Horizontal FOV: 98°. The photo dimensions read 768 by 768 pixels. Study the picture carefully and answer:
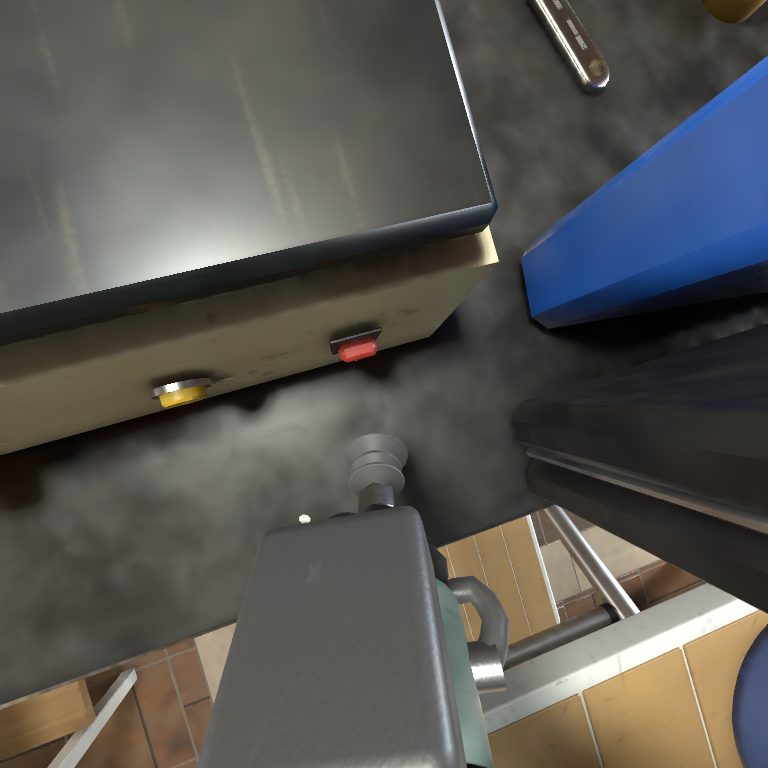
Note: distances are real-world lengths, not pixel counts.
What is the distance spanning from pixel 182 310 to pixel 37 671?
244 millimetres

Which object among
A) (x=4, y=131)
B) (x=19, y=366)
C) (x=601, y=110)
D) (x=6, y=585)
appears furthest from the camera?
(x=601, y=110)

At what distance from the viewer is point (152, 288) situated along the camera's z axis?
0.08m

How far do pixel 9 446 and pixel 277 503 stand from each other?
0.14 m

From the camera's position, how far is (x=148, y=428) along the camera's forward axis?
0.663 feet

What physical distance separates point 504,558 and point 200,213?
127.2 centimetres

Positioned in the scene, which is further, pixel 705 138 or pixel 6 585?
pixel 6 585

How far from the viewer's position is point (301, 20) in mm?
87

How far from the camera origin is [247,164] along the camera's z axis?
0.09 meters

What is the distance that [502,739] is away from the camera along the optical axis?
23.5 cm

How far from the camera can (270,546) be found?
62 millimetres

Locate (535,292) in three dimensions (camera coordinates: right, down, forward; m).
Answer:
(0.098, -0.059, 0.217)

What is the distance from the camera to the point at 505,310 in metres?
0.23

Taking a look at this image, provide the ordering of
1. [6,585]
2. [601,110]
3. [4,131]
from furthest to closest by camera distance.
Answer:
[601,110] → [6,585] → [4,131]

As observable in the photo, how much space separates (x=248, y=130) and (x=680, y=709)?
17.22 inches

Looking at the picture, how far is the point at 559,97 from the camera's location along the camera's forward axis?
0.24 m

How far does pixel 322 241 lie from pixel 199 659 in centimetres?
150.8

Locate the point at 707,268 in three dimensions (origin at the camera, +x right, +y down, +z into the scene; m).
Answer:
(0.121, -0.043, 0.125)

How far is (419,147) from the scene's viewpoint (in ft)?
0.30

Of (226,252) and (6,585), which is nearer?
(226,252)

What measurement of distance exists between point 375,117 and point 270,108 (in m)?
0.03

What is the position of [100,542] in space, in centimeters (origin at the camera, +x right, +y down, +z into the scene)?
(-16.7, 9.3, 19.7)

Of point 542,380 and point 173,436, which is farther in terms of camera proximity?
point 542,380
